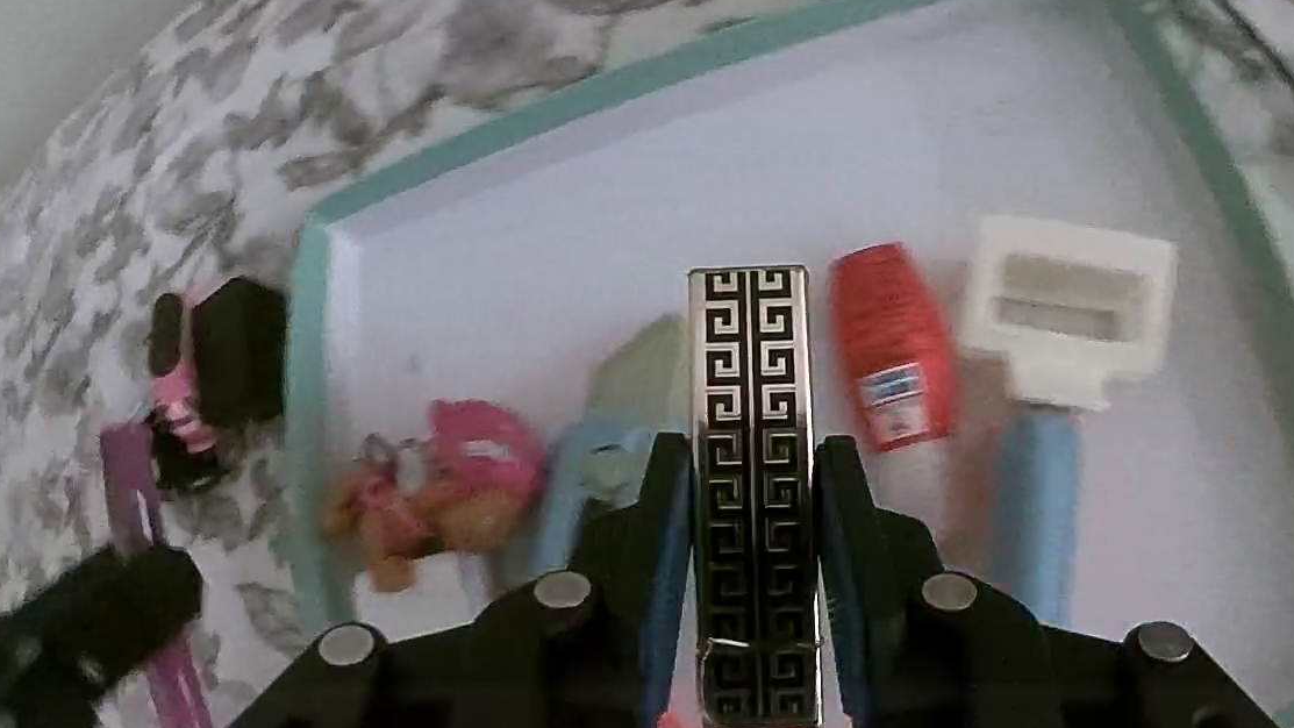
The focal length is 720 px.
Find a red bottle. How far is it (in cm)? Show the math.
Location: (891, 327)
Edge pixels: (869, 248), (919, 443)
Size in pixels = √((919 − 869)² + (443 − 248)²) = 201 px
Actual size ≈ 5.1 cm
Depth = focal length × actual size ÷ size in pixels = 720 × 5.1 ÷ 201 = 18.3 cm
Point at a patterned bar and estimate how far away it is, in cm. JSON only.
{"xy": [755, 557], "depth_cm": 10.4}
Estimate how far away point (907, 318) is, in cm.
17.2
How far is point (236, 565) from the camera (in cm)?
21.8
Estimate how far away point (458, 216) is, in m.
0.244
